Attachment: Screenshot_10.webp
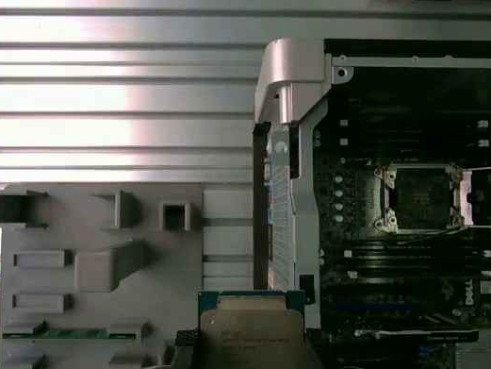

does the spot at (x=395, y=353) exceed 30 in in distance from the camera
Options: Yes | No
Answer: No
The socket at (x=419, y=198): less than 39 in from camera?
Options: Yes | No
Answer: Yes
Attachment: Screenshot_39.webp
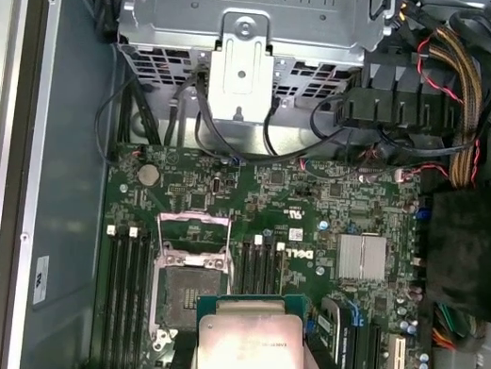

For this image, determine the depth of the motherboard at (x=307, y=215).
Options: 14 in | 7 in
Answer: 14 in
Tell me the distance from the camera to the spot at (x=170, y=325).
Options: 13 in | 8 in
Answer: 13 in
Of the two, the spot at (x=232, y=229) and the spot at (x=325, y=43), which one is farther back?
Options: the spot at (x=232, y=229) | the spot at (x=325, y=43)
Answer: the spot at (x=232, y=229)
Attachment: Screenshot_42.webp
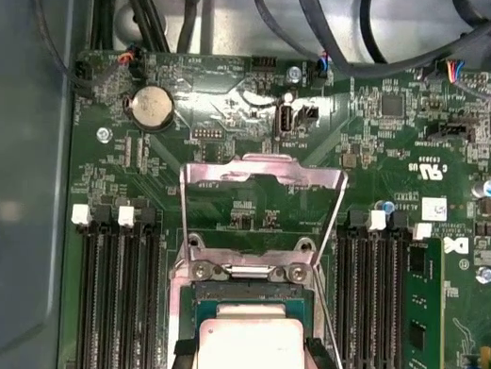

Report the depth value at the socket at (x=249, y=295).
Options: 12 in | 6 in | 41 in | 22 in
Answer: 6 in
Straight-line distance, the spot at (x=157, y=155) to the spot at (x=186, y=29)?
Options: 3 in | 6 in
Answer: 3 in
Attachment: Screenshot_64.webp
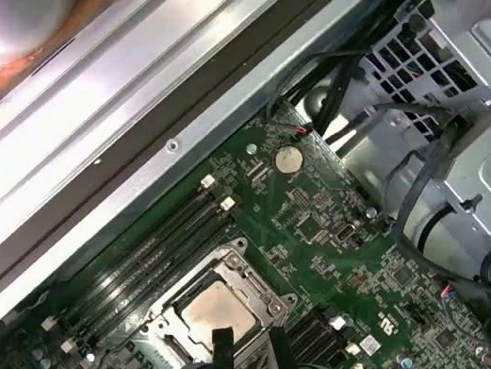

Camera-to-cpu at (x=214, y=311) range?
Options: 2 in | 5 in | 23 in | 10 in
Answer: 10 in
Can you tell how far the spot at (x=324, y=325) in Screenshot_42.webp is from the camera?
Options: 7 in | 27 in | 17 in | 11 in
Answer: 7 in
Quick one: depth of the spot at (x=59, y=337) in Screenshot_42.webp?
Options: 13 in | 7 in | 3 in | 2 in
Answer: 7 in
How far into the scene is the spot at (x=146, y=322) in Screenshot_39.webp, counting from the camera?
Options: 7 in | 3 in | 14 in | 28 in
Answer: 14 in
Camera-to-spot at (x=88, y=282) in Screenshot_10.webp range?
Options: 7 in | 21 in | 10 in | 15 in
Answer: 10 in
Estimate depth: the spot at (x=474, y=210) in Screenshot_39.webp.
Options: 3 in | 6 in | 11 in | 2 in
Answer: 11 in
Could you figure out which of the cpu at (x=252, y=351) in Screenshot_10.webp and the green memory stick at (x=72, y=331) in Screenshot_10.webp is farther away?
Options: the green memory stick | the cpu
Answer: the green memory stick
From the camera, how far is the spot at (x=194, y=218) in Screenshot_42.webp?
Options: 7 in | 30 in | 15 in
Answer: 7 in
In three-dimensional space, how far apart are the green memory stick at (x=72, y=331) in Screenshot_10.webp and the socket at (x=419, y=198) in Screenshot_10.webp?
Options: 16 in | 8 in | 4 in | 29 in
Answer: 16 in
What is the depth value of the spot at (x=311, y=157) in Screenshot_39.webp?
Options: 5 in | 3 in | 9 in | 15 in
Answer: 15 in
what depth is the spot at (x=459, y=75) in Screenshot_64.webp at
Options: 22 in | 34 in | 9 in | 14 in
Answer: 9 in
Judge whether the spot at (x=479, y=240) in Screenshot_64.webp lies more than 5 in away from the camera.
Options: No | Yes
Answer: Yes
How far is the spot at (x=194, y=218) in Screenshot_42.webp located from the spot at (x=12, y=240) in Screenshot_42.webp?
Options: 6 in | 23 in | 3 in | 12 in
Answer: 3 in
